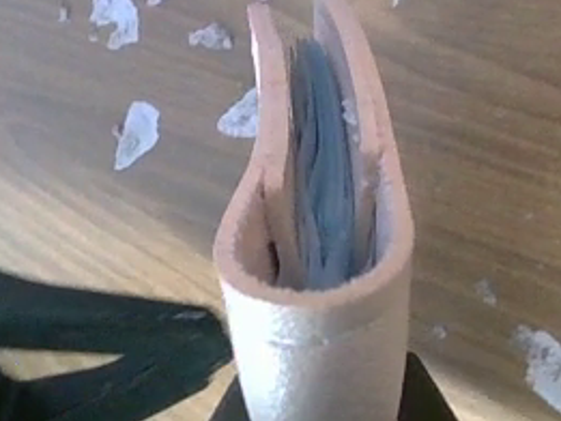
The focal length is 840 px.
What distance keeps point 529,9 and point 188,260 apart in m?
0.144

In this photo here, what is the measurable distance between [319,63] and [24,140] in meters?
0.256

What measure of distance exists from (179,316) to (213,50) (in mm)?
84

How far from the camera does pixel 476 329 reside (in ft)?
0.561

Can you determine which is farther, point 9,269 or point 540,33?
point 9,269

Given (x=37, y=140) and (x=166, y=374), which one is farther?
(x=37, y=140)

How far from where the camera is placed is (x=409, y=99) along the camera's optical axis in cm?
16.8

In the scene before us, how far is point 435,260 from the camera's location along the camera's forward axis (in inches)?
6.90

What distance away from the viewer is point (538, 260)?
0.506 feet

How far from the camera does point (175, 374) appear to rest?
17.0cm

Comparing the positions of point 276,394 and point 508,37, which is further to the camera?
point 508,37

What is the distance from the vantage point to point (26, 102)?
12.64 inches

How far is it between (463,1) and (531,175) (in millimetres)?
34

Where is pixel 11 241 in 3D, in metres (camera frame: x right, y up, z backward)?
(-0.115, -0.013, -0.372)

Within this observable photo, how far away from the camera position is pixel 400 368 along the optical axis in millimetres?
66

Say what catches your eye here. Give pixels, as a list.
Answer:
- card holder (314, 215)

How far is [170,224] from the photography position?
0.845ft

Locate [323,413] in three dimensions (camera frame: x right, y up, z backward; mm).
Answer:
(3, -14, -62)
